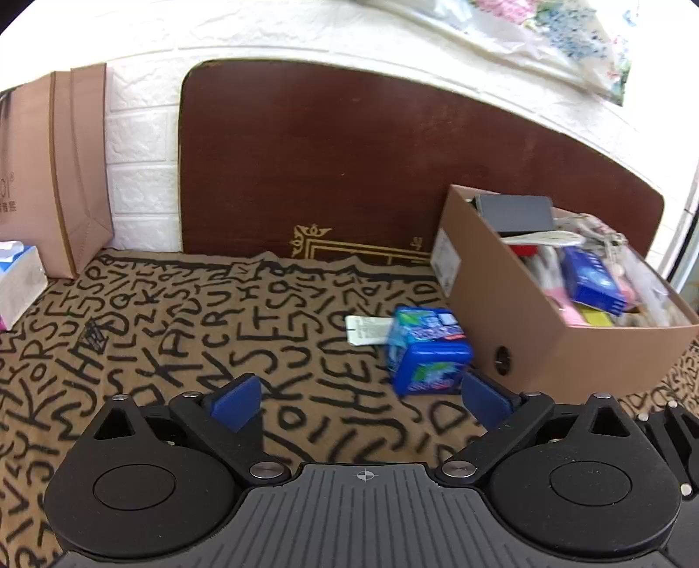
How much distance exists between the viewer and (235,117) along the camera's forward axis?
12.51 inches

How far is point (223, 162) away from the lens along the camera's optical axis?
346 millimetres

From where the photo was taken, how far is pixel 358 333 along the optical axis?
1.007 ft

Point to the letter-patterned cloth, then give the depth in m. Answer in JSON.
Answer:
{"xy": [183, 331], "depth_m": 0.267}

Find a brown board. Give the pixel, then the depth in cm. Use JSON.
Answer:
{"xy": [349, 166], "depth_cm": 37.1}

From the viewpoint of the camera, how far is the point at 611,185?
0.408 meters

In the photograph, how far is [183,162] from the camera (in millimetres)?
336

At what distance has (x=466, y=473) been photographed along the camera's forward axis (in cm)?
6.1

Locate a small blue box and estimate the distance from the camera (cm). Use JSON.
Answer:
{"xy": [426, 351], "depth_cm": 23.6}

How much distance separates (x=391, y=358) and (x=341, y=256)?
205mm

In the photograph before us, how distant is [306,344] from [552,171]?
411mm

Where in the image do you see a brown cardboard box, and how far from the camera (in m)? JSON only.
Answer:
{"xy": [537, 344], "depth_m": 0.214}

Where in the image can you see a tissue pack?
(19, 279)

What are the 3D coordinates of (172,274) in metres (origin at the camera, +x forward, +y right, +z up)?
(0.334, -0.222, 0.026)

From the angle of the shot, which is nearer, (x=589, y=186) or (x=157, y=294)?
(x=157, y=294)

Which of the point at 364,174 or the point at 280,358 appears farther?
the point at 364,174

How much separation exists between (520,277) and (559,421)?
183 mm

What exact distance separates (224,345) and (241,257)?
163 millimetres

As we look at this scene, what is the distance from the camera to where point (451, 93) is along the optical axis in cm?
32.8

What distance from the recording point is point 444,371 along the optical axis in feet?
0.810

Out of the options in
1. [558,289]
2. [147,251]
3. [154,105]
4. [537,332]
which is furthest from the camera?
[147,251]

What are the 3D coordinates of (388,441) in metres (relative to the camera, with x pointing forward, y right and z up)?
(0.221, 0.019, -0.105)

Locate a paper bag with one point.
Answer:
[57,174]
